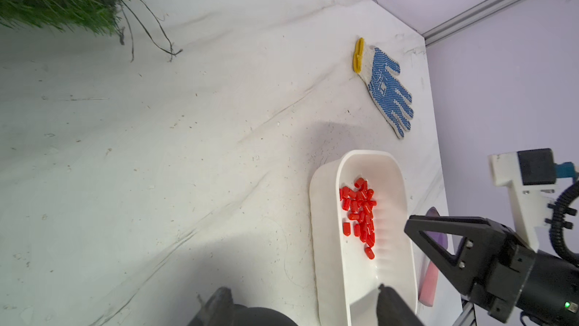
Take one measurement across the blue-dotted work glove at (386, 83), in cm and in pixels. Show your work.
True size: about 21.4 cm
Edge pixels: (359, 39), (410, 121)
Apparent size = sqrt((410 - 359)^2 + (121 - 39)^2) = 97 px
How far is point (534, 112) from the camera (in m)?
0.581
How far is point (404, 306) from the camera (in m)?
0.080
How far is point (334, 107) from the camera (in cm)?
40.7
